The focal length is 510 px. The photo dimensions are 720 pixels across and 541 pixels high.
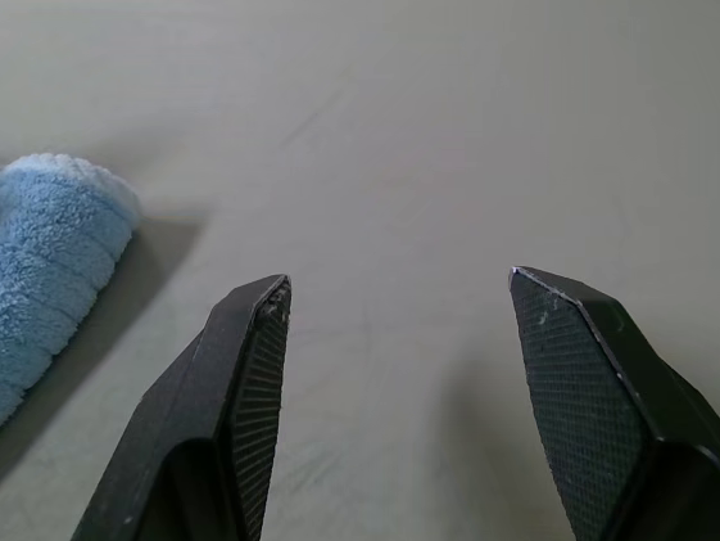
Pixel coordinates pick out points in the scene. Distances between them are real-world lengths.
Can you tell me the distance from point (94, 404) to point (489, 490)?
114 millimetres

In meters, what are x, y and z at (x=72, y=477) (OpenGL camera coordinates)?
(-0.078, -0.056, -0.137)

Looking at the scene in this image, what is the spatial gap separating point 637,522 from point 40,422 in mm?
156

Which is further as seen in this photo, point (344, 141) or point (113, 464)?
point (344, 141)

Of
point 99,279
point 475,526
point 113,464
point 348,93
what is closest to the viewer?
point 113,464

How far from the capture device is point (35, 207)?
157 mm

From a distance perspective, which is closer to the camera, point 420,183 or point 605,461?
point 605,461

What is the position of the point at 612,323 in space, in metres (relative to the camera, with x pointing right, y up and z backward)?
(0.036, -0.008, -0.073)

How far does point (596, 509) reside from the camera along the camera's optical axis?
0.069 metres

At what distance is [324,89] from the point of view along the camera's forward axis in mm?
250

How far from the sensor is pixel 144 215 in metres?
0.202

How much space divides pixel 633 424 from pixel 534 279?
38 mm

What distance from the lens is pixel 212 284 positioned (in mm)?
169

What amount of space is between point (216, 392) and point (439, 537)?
0.238ft

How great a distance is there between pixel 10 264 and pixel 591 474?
0.529ft

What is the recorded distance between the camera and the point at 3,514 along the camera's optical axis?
5.29 inches

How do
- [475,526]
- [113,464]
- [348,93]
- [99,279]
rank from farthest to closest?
[348,93]
[99,279]
[475,526]
[113,464]

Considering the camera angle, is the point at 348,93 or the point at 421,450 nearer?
the point at 421,450

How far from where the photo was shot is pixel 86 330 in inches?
6.55

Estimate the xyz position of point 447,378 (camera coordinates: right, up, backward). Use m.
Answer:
(0.023, -0.028, -0.132)

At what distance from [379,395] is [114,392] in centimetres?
8.0

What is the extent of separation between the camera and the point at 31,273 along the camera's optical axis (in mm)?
150

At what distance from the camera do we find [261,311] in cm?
7.8
